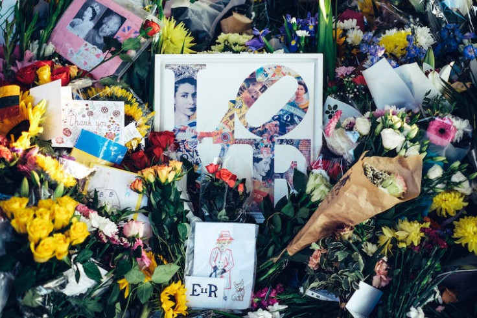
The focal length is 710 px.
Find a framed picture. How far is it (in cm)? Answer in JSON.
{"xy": [233, 116], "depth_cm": 174.1}
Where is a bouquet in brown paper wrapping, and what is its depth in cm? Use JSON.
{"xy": [359, 198], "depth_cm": 145.5}
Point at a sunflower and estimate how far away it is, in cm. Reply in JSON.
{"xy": [129, 110], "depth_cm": 169.4}
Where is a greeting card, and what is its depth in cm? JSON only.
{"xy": [91, 121], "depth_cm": 167.1}
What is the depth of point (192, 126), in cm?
174.4
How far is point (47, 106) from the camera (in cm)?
162.4
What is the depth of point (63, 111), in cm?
167.0
